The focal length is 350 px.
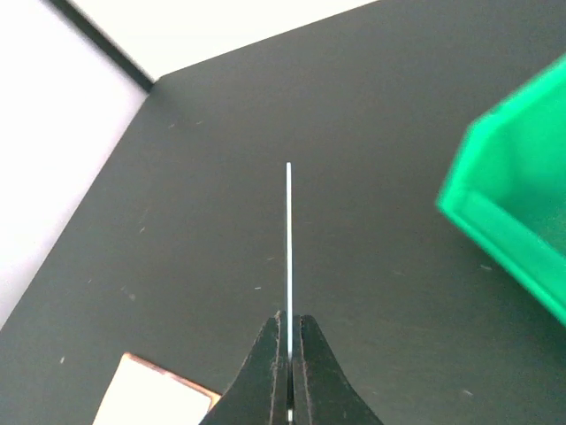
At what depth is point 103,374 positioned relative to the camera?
404 mm

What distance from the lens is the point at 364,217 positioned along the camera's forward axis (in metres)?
0.315

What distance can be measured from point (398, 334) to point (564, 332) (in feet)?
0.316

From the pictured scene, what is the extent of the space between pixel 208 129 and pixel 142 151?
0.581ft

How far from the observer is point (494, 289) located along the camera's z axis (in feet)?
0.757

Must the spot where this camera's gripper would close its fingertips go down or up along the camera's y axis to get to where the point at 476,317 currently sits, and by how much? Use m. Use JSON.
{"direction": "down", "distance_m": 0.036}

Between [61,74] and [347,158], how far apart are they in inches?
26.62

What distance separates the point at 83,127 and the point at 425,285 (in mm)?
776

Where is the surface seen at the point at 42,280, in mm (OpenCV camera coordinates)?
(-430, 121, 622)

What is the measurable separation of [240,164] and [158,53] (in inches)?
18.06

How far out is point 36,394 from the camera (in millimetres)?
457

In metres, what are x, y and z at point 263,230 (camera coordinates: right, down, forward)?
(-0.017, 0.018, 0.376)

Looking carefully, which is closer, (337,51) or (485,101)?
(485,101)

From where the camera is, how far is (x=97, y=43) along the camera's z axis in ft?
2.446

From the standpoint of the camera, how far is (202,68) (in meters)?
0.704

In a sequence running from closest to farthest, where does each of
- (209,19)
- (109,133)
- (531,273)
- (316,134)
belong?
(531,273)
(316,134)
(209,19)
(109,133)

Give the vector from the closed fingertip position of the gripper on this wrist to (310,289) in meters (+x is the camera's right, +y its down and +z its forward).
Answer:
(0.025, 0.034, 0.213)

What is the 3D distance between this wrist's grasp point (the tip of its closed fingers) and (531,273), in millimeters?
171

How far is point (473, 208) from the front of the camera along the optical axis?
225mm

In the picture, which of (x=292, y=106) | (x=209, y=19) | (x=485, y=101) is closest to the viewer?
(x=485, y=101)

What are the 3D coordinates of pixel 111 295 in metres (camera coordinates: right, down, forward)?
(-0.232, 0.113, 0.477)

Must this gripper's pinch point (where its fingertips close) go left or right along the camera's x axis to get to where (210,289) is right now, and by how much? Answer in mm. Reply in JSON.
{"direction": "left", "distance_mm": 77}

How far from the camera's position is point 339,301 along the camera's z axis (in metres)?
0.288

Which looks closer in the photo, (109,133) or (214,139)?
(214,139)

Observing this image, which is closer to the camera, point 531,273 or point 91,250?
point 531,273

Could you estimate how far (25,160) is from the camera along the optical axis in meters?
0.676

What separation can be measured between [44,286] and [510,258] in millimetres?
691
